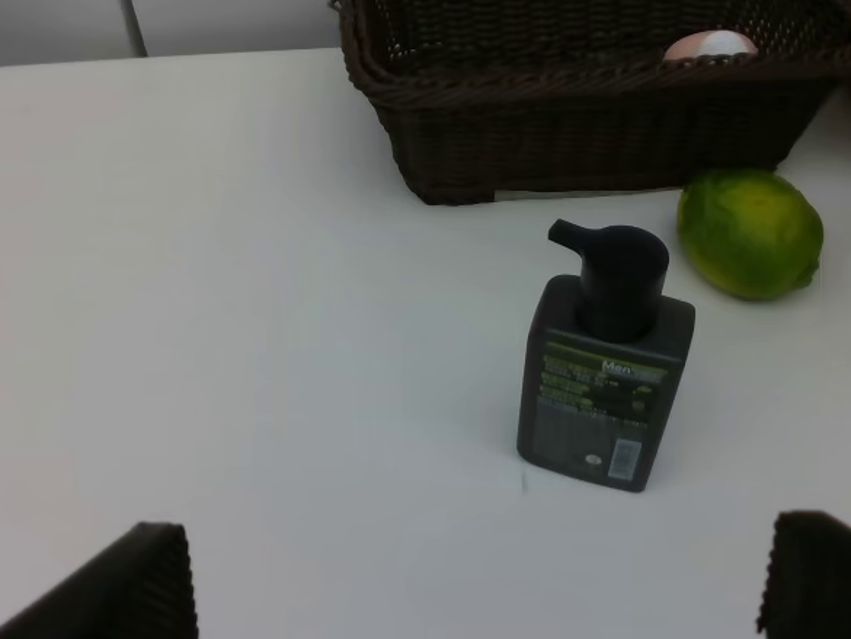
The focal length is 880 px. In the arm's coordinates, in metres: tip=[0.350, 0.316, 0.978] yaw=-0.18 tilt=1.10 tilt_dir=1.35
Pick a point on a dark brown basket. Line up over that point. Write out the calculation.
Dark brown basket: pixel (515, 83)
Going straight down, the gripper lands: below the picture
Offset right in the picture ~ 0.042 m
Offset up in the picture ~ 0.335 m
Picture right, in the arm's axes = (cos(yaw), sin(yaw)) = (cos(-0.18), sin(-0.18)) = (0.984, -0.179)
Picture up, in the arm's axes = (-sin(yaw), cos(yaw)) = (0.179, 0.984)
Move = offset right * picture right + offset up * picture up = 0.042 * (0.984, -0.179) + 0.335 * (0.179, 0.984) = (0.101, 0.322) m
Target = tip + move = (0.350, 0.316) + (0.101, 0.322) = (0.451, 0.638) m
Distance to move = sqrt(0.101**2 + 0.322**2) = 0.337 m
Lined up before moving (within 0.02 m)? 0.337 >= 0.02, so no
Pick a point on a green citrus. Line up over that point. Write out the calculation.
Green citrus: pixel (752, 233)
Going straight down, the gripper lands: below the picture
Offset right in the picture ~ 0.169 m
Offset up in the picture ~ 0.278 m
Picture right, in the arm's axes = (cos(yaw), sin(yaw)) = (cos(-0.18), sin(-0.18)) = (0.984, -0.179)
Picture up, in the arm's axes = (-sin(yaw), cos(yaw)) = (0.179, 0.984)
Move = offset right * picture right + offset up * picture up = 0.169 * (0.984, -0.179) + 0.278 * (0.179, 0.984) = (0.216, 0.243) m
Target = tip + move = (0.350, 0.316) + (0.216, 0.243) = (0.566, 0.559) m
Distance to move = sqrt(0.216**2 + 0.243**2) = 0.325 m
Lined up before moving (within 0.02 m)? 0.325 >= 0.02, so no
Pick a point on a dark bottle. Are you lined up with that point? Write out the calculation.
Dark bottle: pixel (610, 342)
Going straight down, the gripper lands: below the picture
Offset right in the picture ~ 0.071 m
Offset up in the picture ~ 0.162 m
Picture right, in the arm's axes = (cos(yaw), sin(yaw)) = (cos(-0.18), sin(-0.18)) = (0.984, -0.179)
Picture up, in the arm's axes = (-sin(yaw), cos(yaw)) = (0.179, 0.984)
Move = offset right * picture right + offset up * picture up = 0.071 * (0.984, -0.179) + 0.162 * (0.179, 0.984) = (0.099, 0.147) m
Target = tip + move = (0.350, 0.316) + (0.099, 0.147) = (0.449, 0.463) m
Distance to move = sqrt(0.099**2 + 0.147**2) = 0.177 m
Lined up (within 0.02 m)? 0.177 >= 0.02, so no
